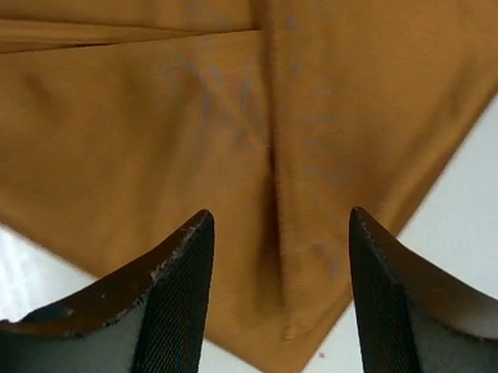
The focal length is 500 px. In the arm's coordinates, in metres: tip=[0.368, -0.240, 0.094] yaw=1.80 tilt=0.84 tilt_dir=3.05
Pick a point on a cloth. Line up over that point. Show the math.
Cloth: at (124, 40)
Spot straight below the gripper: (220, 184)
Error right in the picture ≈ -0.039 m
Error up in the picture ≈ 0.061 m
Picture right, in the arm's axes = (cos(yaw), sin(yaw)) = (cos(1.80), sin(1.80)) = (-0.227, 0.974)
Picture up, in the arm's axes = (-sin(yaw), cos(yaw)) = (-0.974, -0.227)
Move = error right × picture right + error up × picture up = -0.039 × (-0.227, 0.974) + 0.061 × (-0.974, -0.227) = (-0.051, -0.052) m
Goal = tip + move = (0.368, -0.240) + (-0.051, -0.052) = (0.317, -0.292) m
Length of the move = √((-0.051)² + (-0.052)²) = 0.073 m
Lined up before the move (within 0.02 m)? 0.073 ≥ 0.02, so no
